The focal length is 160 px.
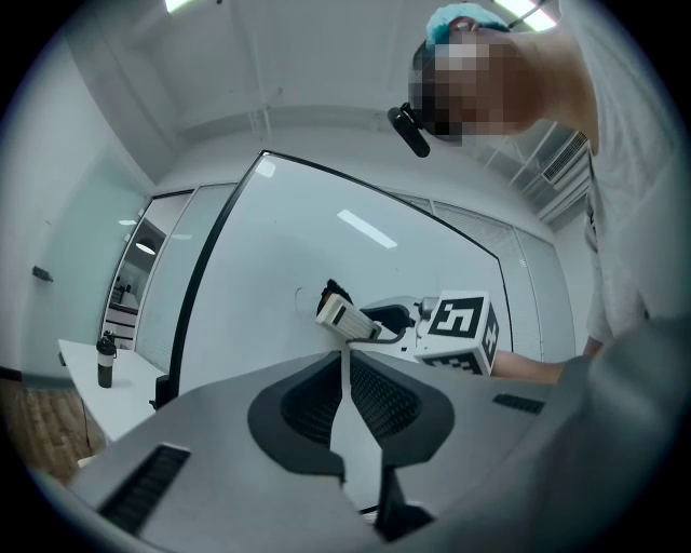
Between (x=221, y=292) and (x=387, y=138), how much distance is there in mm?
2153

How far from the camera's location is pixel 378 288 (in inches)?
14.22

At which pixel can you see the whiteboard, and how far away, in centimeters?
(271, 239), 30.5 centimeters

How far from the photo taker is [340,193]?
0.412 metres

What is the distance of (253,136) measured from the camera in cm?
143.6

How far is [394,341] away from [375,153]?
1.794 metres

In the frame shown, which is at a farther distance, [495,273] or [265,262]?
[495,273]

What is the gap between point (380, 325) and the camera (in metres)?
0.285

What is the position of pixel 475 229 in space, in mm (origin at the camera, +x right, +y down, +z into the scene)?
(1165, -412, 1211)

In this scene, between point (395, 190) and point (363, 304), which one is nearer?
point (363, 304)

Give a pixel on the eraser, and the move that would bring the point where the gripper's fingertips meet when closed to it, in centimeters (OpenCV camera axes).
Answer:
(346, 314), offset (-0.7, 0.7, 13.3)

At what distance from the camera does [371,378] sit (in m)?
0.084

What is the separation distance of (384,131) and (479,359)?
2371 millimetres

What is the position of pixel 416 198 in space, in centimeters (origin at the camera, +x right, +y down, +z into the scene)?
(58.9, -64.6, 122.8)

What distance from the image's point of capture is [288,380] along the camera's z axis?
0.224ft

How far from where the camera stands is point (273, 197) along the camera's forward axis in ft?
1.098

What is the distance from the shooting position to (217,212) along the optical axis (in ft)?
3.554

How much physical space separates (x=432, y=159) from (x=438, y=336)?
2.069 metres

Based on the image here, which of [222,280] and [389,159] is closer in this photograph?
[222,280]
